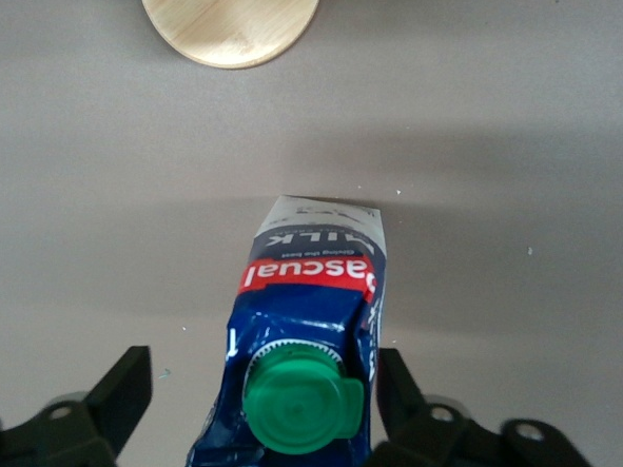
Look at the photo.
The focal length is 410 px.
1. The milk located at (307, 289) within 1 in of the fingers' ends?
No.
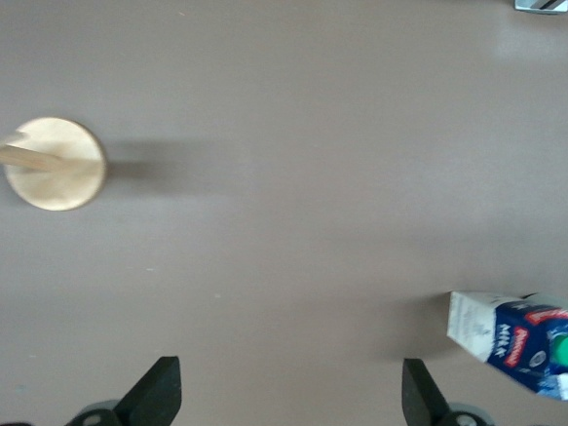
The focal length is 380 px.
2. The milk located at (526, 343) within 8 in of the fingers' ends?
No.
